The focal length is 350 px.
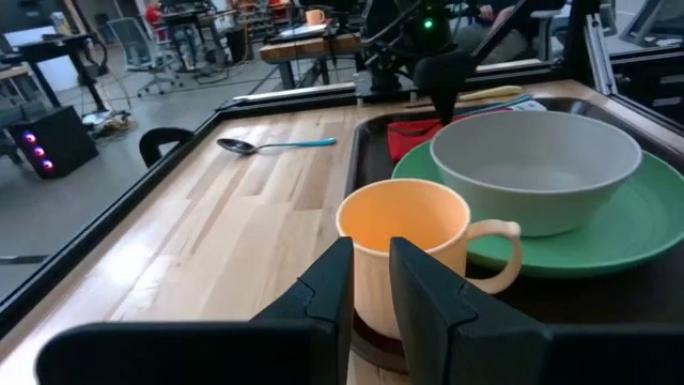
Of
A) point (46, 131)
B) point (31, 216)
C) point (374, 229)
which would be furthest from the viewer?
point (46, 131)

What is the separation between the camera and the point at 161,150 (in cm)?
63.6

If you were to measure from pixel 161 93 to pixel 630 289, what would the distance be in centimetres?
574.9

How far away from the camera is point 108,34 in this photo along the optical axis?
4828 millimetres

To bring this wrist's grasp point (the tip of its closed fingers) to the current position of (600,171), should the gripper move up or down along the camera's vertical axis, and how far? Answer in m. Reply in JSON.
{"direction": "up", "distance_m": 0.041}

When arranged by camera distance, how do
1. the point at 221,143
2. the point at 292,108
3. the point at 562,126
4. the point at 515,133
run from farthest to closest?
the point at 292,108 > the point at 221,143 > the point at 515,133 > the point at 562,126

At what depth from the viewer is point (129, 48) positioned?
4615mm

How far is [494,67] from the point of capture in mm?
743

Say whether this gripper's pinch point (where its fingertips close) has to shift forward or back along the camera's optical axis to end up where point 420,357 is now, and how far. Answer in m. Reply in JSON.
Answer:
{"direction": "back", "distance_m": 0.034}

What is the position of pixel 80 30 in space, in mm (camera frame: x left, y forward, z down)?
(2732, 3548, -1713)

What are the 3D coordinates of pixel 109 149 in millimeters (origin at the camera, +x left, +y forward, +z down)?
(2332, 3409, -463)

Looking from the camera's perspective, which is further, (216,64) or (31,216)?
(216,64)

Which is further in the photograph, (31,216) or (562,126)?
(31,216)

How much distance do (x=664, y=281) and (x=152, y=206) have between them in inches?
21.25

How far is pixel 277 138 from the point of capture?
2.035ft

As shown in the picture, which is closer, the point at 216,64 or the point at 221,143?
the point at 221,143

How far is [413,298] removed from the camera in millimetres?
79

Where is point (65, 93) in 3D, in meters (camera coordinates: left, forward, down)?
(3.523, 4.329, -1.293)

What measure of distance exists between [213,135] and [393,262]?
65.4 cm

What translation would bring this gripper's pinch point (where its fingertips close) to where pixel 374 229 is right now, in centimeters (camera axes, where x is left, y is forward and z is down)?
(-1.2, 14.8, 0.6)

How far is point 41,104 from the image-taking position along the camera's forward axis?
309.2cm

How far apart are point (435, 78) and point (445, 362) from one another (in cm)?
36.1

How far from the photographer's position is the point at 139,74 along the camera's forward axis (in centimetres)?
516.5

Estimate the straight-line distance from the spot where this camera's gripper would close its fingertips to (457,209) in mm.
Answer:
132

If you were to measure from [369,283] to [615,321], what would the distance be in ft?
0.56

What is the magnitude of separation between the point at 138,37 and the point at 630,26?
542.4 centimetres

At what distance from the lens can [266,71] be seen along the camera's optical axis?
508.2 centimetres
